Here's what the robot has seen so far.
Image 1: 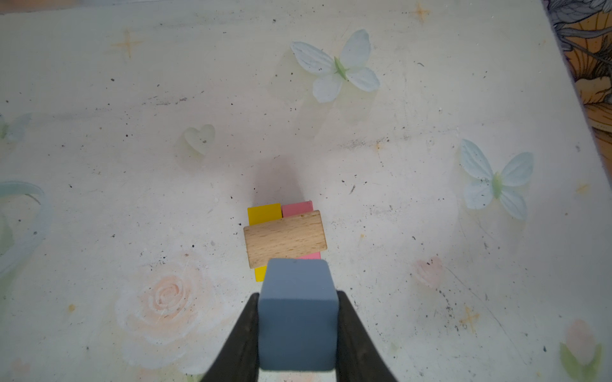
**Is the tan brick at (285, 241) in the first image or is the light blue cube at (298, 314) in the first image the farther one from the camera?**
The tan brick

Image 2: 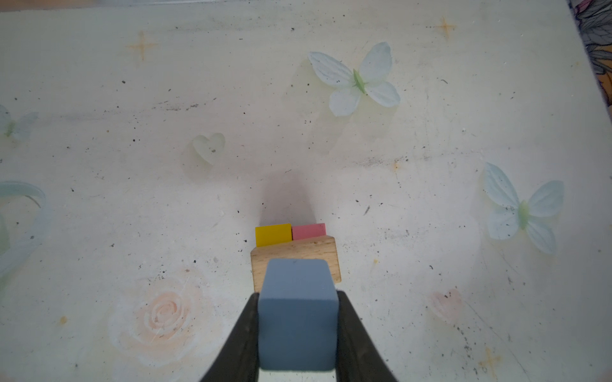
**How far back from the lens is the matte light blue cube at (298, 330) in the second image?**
7.8 cm

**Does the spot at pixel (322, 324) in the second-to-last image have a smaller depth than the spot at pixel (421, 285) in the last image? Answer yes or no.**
Yes

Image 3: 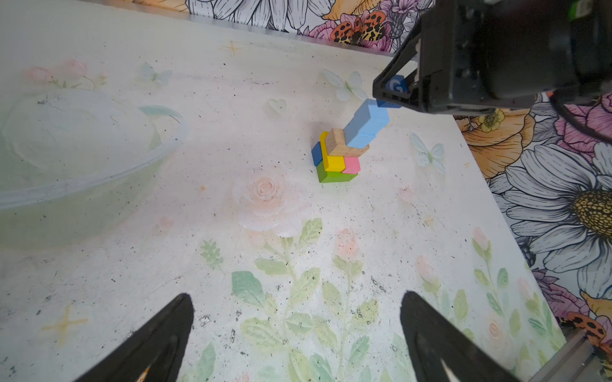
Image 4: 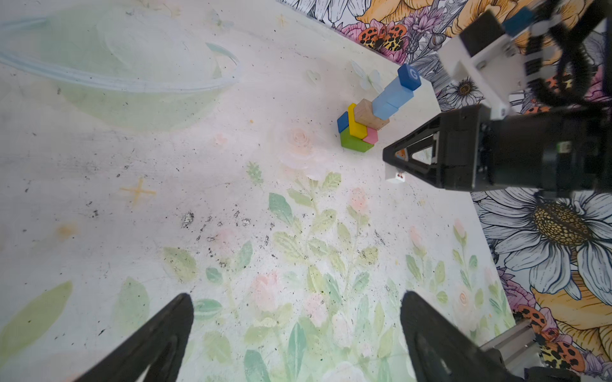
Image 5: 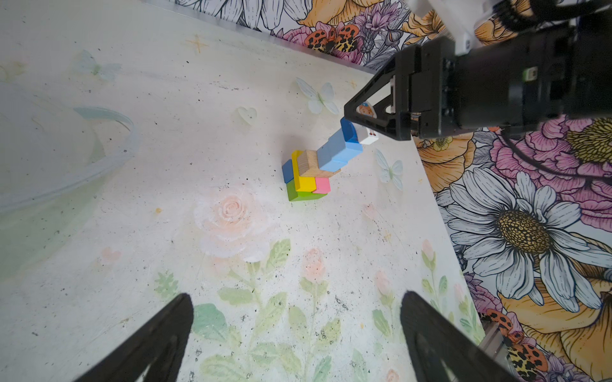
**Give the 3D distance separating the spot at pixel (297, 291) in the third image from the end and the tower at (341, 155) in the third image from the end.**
19.7 cm

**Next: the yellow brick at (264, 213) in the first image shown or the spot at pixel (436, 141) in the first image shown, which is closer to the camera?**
The yellow brick at (264, 213) in the first image shown

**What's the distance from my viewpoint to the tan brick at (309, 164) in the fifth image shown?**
30.5 cm

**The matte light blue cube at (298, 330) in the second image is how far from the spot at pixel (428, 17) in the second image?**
37.2 cm

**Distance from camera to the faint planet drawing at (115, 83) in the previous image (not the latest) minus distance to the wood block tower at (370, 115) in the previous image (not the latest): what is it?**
-11.6 cm

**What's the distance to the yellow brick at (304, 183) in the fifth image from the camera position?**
32.8 cm

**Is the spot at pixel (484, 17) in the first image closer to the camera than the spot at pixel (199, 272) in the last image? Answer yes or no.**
No

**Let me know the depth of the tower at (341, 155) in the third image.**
33.7 cm

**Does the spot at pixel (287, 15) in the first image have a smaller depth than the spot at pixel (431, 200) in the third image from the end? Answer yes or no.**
Yes

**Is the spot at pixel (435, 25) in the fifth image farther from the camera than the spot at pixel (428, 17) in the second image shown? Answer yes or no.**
Yes

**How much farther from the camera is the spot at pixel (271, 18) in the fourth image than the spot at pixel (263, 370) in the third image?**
20.0 cm

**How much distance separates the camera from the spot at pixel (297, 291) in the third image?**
29.2 cm

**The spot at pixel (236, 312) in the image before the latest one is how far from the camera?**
24.9 cm

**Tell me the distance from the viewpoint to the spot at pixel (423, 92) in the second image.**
26.5 cm

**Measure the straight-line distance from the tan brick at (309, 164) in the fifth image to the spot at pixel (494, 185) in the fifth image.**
56.0 cm

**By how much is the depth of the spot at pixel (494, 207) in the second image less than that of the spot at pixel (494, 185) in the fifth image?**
31.2 cm

